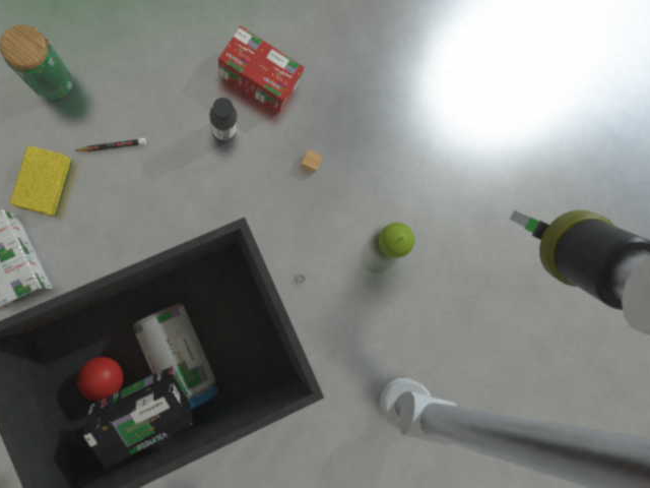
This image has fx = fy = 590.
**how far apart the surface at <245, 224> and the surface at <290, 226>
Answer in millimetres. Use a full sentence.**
Measured point to point, the surface at <245, 224> and the surface at <290, 226> are 236mm apart.

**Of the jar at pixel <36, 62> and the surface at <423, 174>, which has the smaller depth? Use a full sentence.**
Between the jar at pixel <36, 62> and the surface at <423, 174>, the one closer to the camera is the jar at pixel <36, 62>.

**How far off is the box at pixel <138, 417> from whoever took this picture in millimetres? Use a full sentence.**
The range from the camera to the box at pixel <138, 417> is 776mm.

